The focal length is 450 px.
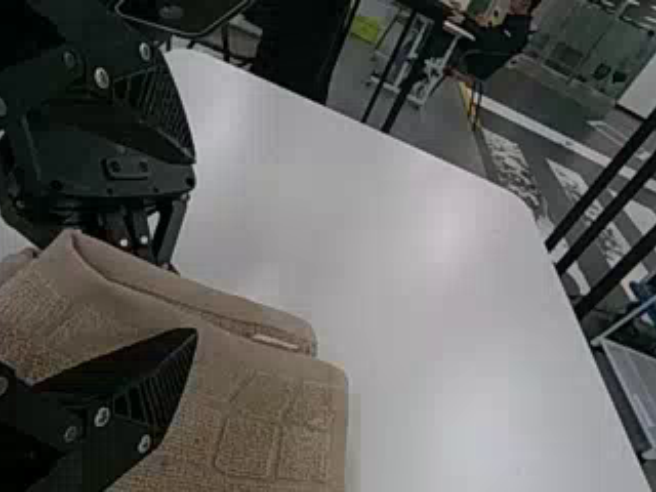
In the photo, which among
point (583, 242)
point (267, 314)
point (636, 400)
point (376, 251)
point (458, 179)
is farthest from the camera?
point (583, 242)

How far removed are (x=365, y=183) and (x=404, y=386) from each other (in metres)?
0.29

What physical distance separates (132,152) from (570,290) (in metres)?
2.50

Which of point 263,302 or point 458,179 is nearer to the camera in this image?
point 263,302

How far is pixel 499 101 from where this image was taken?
5.38 meters

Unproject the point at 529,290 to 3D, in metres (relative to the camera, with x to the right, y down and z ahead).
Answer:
(0.239, 0.052, 0.509)

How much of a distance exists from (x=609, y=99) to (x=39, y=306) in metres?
8.83

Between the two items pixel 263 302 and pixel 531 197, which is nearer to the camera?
pixel 263 302

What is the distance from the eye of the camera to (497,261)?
53.5cm

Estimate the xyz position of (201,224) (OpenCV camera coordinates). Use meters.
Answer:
(-0.107, -0.018, 0.387)

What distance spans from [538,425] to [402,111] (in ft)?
11.63

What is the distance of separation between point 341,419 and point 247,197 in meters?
0.26

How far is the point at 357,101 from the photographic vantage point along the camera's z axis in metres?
3.35

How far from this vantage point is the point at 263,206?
44.2 centimetres

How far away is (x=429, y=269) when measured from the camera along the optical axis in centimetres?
46.5

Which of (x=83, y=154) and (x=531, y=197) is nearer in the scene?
(x=83, y=154)

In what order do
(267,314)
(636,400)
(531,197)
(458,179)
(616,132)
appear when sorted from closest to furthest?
(267,314)
(458,179)
(636,400)
(531,197)
(616,132)

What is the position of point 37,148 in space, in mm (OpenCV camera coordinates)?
(-129, -43, 206)

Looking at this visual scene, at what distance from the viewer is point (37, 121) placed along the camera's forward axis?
20.9 centimetres

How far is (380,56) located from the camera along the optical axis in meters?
4.36

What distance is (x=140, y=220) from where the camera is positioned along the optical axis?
0.841 ft

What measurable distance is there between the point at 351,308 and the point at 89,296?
0.21m

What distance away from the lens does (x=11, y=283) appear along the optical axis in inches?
8.01
